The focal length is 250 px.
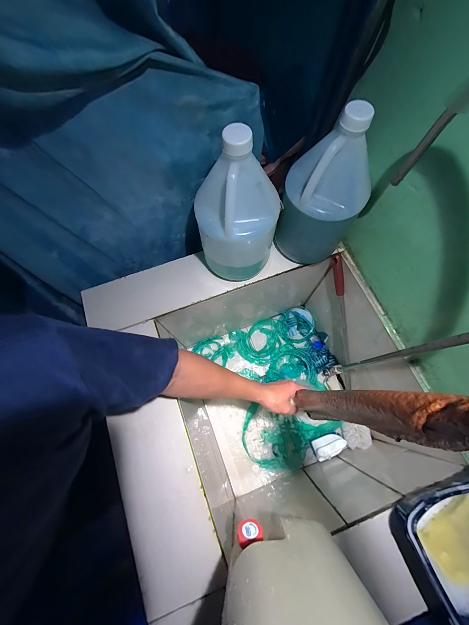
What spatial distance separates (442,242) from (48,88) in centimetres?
55.2

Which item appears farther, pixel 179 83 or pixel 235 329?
pixel 235 329

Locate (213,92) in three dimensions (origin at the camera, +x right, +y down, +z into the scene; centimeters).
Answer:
(-2.9, -30.2, 34.0)

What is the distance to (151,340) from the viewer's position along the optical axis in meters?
0.310

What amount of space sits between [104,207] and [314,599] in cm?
63.0

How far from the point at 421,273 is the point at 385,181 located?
173 mm

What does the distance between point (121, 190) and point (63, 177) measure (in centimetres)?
8.6

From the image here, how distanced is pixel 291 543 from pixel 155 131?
617mm

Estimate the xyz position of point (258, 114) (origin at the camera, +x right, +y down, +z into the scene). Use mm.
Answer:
(36, -304, 381)

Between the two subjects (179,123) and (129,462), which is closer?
(179,123)

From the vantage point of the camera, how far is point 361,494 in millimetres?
697

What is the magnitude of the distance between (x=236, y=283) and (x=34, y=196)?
1.320ft

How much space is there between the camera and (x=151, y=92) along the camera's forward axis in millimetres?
334

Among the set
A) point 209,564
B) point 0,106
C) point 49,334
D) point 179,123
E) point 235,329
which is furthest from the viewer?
point 235,329

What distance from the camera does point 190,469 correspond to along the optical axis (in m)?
0.459

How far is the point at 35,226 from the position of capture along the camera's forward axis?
47.7 cm

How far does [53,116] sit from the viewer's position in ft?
1.013

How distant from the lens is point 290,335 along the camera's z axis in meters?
0.890

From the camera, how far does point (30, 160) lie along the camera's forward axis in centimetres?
36.7

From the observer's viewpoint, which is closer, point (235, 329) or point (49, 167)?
point (49, 167)

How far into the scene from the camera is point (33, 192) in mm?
420

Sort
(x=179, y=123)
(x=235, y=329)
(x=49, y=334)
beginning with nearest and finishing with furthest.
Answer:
1. (x=49, y=334)
2. (x=179, y=123)
3. (x=235, y=329)

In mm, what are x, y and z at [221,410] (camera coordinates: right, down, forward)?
(-44, 327, 823)
